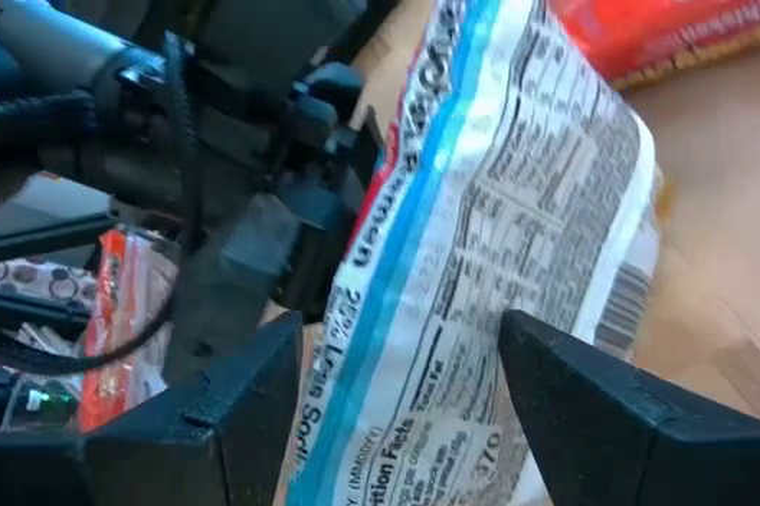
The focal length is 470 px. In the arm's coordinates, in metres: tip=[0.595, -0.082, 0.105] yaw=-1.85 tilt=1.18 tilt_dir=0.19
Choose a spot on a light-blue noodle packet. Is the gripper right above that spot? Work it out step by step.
Light-blue noodle packet: pixel (488, 246)
Where the gripper would land: (590, 411)
Gap right in the picture ≈ 0.023 m, after correcting for the viewing angle (in raw pixels, the point is left of the landing spot)
Gap up in the picture ≈ 0.014 m
Picture right, in the arm's axes = (cos(yaw), sin(yaw)) = (cos(-1.85), sin(-1.85)) = (-0.276, -0.961)
Picture up, in the arm's axes = (-sin(yaw), cos(yaw)) = (0.961, -0.276)
Move = gap right × picture right + gap up × picture up = 0.023 × (-0.276, -0.961) + 0.014 × (0.961, -0.276) = (0.007, -0.026) m
Goal = tip + move = (0.595, -0.082) + (0.007, -0.026) = (0.602, -0.108) m
Length of the move = √(0.007² + (-0.026)²) = 0.027 m
Lined up (within 0.02 m)? 0.027 ≥ 0.02, so no
